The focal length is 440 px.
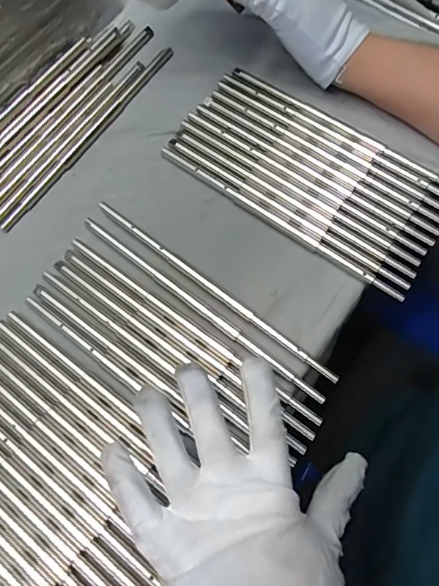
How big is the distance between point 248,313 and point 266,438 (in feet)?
0.302

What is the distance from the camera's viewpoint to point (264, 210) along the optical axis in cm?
33.2

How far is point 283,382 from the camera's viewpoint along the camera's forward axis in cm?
29.0

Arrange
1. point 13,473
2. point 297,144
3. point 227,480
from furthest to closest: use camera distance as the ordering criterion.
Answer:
point 297,144, point 13,473, point 227,480

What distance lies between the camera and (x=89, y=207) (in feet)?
1.120

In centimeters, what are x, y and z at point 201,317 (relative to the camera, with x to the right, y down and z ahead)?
(-1.3, 1.7, 30.5)

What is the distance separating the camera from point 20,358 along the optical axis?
0.980 ft

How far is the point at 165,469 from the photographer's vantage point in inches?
9.24

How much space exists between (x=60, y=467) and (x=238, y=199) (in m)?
0.222

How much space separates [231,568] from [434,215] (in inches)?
10.61

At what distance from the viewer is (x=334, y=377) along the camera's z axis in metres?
0.286

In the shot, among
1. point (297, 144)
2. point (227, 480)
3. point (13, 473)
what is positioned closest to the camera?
point (227, 480)

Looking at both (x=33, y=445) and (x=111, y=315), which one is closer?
(x=33, y=445)

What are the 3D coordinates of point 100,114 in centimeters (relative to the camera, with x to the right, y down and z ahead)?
(-10.0, -15.0, 37.0)

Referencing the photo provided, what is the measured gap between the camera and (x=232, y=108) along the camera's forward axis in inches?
14.52

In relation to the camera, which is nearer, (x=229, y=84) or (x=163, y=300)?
(x=163, y=300)

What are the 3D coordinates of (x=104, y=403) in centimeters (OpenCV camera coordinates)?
(-7.4, 7.1, 28.6)

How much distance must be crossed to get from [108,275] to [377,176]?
217mm

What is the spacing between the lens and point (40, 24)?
361mm

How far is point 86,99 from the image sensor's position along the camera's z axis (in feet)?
1.235

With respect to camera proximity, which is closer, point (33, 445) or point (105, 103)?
point (33, 445)

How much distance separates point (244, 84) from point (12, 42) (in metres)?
0.188

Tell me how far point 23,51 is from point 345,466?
1.284 feet
